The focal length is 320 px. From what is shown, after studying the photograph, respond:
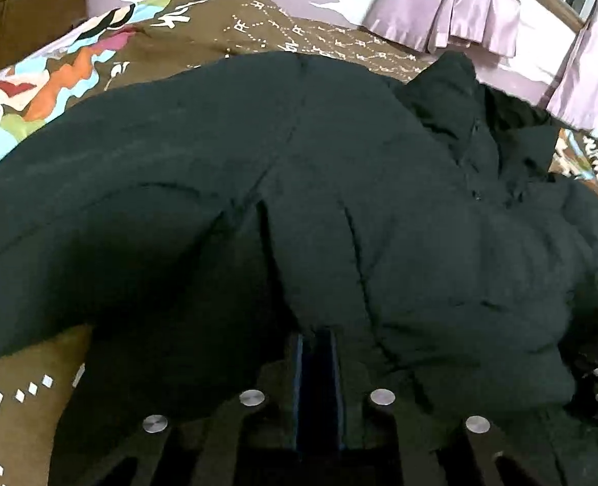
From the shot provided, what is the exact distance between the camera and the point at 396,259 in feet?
0.461

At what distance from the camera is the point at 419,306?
133mm

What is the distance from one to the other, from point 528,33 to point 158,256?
1261mm

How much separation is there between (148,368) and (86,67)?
0.507 metres

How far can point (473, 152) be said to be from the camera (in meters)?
0.294

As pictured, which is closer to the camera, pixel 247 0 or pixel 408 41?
pixel 247 0

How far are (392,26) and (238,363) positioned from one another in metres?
0.983

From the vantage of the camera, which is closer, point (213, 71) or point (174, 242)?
point (174, 242)

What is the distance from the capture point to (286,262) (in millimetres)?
132

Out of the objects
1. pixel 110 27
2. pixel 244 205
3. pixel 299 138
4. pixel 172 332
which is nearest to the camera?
pixel 172 332

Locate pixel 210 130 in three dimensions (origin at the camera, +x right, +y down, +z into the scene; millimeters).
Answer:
(-52, -67, 172)

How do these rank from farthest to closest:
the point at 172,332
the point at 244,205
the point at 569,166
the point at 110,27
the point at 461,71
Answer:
the point at 569,166
the point at 110,27
the point at 461,71
the point at 244,205
the point at 172,332

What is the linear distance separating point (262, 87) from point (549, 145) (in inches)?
13.74

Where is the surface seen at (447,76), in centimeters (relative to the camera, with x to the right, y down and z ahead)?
(14.9, -17.1, 25.9)

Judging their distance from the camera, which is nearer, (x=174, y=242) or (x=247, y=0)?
(x=174, y=242)

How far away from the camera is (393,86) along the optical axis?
275 mm

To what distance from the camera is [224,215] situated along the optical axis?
0.144 metres

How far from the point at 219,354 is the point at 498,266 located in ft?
0.508

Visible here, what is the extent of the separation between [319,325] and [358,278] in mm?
28

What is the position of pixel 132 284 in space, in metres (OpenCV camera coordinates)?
(-0.070, 0.017, 0.117)

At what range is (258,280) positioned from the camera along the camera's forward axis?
0.131 m

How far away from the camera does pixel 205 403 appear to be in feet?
0.328

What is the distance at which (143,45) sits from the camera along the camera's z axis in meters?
0.397
